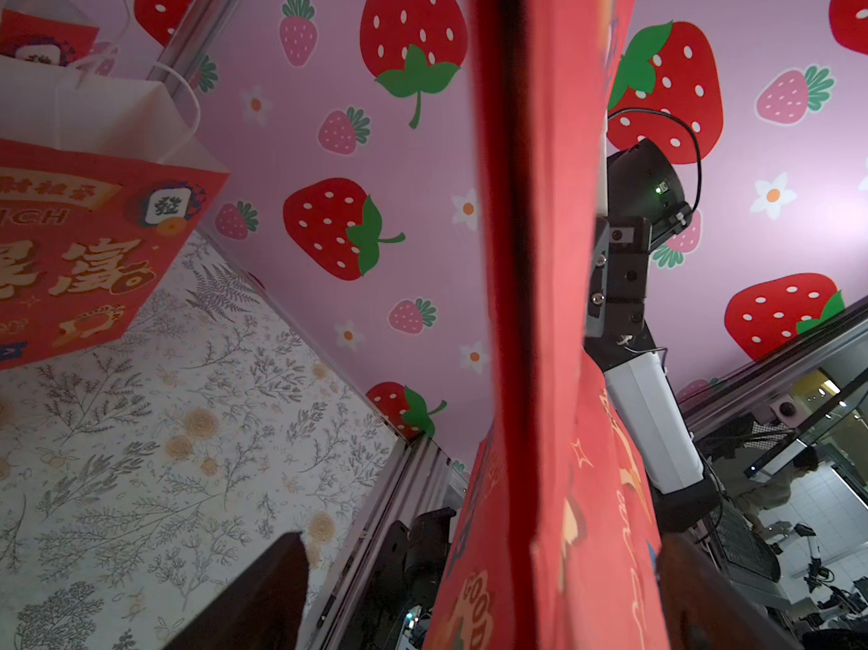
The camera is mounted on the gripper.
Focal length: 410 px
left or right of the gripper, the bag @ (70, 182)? left
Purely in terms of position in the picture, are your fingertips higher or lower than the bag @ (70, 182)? lower
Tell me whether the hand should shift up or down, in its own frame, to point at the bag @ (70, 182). up
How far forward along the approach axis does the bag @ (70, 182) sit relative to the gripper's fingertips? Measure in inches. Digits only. 9.9
